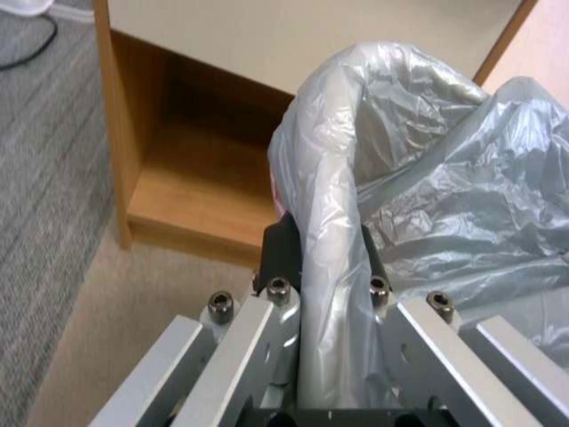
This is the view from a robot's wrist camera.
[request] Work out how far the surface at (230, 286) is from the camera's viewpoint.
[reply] 48.5 cm
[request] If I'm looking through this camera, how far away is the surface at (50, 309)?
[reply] 38.7 cm
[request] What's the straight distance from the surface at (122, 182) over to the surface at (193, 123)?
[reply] 20.0 cm
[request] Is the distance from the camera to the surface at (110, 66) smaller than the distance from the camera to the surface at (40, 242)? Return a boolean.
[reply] true
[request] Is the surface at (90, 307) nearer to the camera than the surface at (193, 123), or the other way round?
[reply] the surface at (90, 307)
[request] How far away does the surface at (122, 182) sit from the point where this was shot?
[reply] 38.6 cm
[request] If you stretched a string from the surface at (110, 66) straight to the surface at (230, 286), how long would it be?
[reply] 29.4 cm
